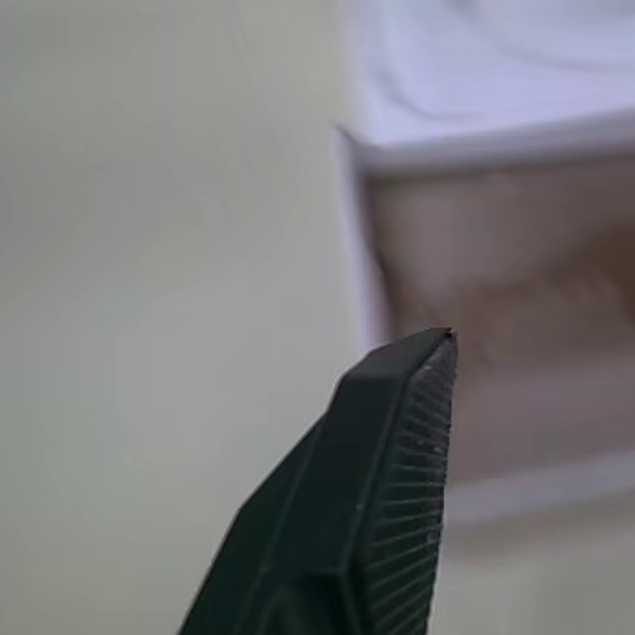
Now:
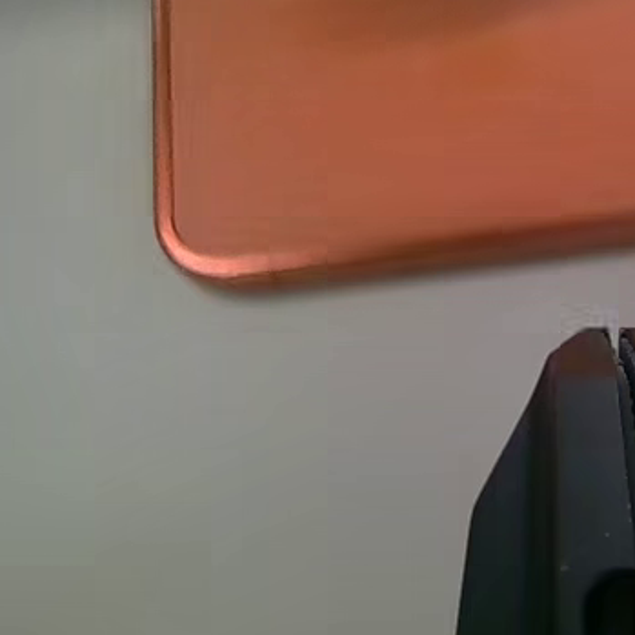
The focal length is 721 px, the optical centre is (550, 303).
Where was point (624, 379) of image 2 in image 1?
on the gripper
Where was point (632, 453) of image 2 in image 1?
on the gripper
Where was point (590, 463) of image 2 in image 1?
on the gripper
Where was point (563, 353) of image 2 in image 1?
on the gripper
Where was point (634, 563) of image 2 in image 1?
on the gripper
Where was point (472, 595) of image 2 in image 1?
on the gripper
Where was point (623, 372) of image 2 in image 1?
on the gripper
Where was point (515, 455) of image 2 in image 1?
on the gripper
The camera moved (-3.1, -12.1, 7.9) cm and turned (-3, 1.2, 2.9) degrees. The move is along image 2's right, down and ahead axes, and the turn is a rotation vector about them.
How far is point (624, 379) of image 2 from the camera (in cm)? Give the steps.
In image 1: it moves with the camera, so can't triangulate
Depth by eye: about 8.1 cm
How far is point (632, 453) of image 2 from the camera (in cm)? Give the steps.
In image 1: it moves with the camera, so can't triangulate
Depth by eye: about 7.0 cm
